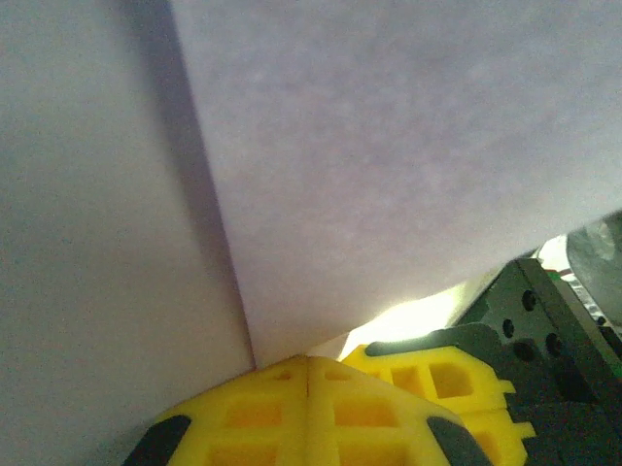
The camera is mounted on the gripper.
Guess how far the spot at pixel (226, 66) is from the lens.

About 4 centimetres

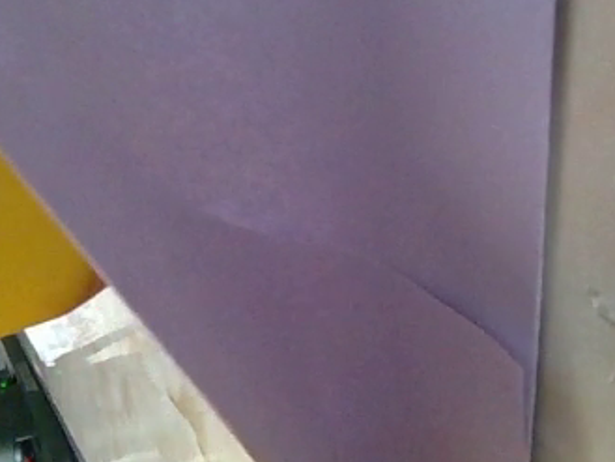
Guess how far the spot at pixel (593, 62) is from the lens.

About 6 centimetres

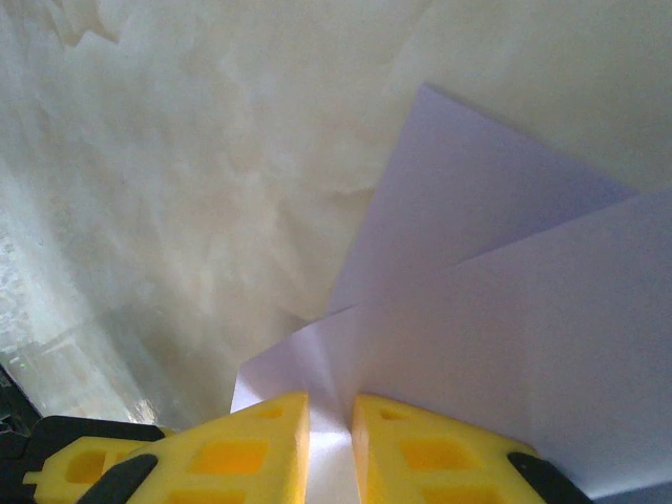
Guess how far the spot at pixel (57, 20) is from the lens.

About 13 centimetres

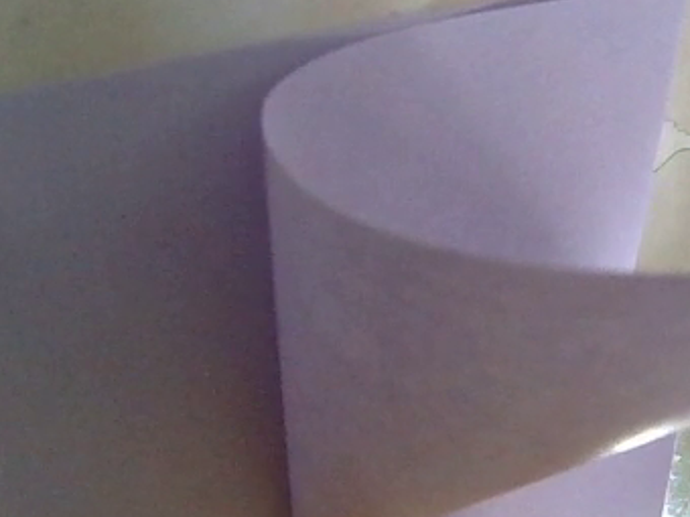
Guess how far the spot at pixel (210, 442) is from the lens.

About 7 centimetres

